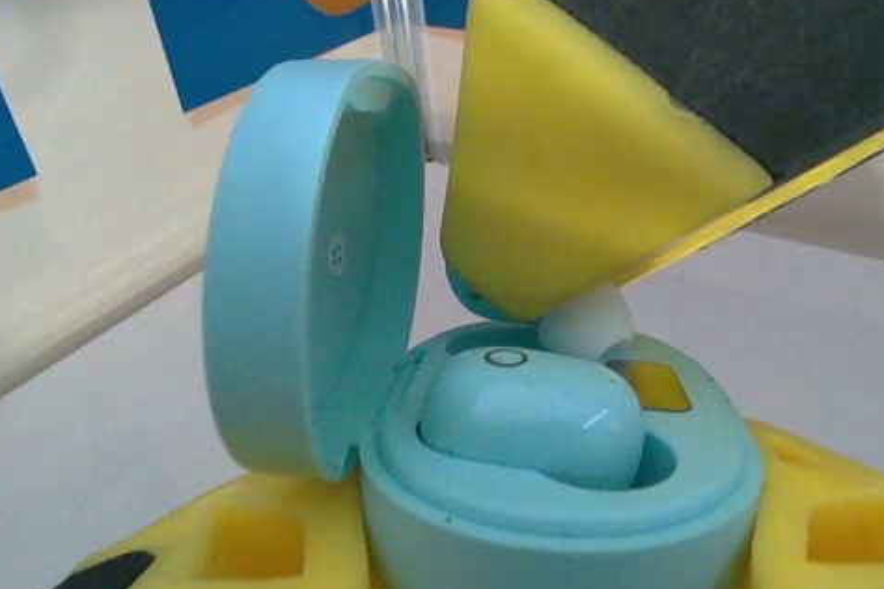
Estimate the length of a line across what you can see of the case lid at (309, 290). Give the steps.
Physical size ~ 3.5 cm
Edges: (291, 472), (333, 60)
Size in pixels = sqrt((333 - 291)**2 + (472 - 60)**2) = 414 px
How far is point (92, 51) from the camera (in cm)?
54.8
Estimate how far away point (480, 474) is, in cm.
6.1
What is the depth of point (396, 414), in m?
0.07
